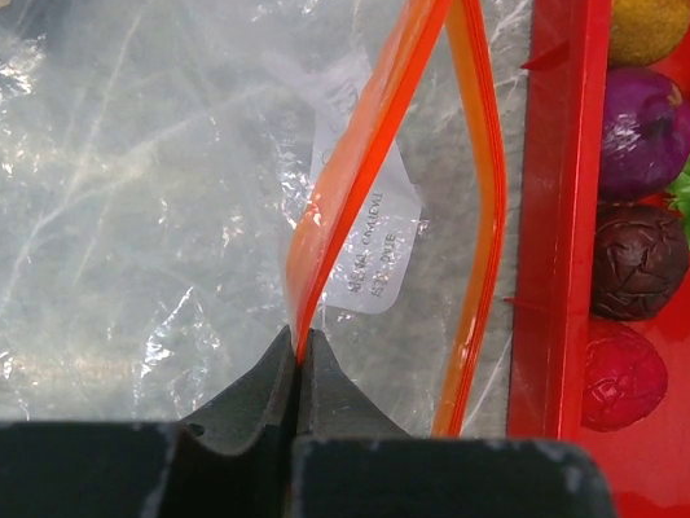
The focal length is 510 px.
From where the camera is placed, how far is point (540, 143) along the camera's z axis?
0.31 metres

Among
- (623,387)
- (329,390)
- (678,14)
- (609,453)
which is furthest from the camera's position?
(609,453)

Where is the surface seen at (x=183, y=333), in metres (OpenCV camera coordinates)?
(-0.094, 0.043, 0.288)

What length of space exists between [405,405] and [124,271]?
190 millimetres

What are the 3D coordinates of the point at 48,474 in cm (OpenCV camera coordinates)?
(-1.9, 1.3, 3.0)

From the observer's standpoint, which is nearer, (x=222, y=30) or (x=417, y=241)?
(x=222, y=30)

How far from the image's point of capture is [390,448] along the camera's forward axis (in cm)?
3.2

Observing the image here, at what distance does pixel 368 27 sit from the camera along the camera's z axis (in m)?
0.31

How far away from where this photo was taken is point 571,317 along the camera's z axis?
258 millimetres

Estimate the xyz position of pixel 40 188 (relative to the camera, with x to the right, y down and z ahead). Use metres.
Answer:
(-0.164, -0.038, 0.267)

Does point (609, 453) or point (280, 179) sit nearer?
point (280, 179)

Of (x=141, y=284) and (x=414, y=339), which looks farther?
(x=414, y=339)

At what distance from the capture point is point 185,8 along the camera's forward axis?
11.06 inches

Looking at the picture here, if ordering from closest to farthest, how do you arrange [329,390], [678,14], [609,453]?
[329,390] → [678,14] → [609,453]

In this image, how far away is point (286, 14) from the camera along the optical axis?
29.4 cm

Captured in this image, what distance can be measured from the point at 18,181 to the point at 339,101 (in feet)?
0.60

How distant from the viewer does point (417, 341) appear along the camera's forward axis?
323 mm

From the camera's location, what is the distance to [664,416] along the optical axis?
1.195 ft

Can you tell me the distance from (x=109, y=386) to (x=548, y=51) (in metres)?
0.31

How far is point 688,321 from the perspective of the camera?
364 mm

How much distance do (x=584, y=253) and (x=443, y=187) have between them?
0.317ft

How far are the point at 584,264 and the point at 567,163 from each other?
0.170 ft

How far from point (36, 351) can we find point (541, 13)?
35.6cm
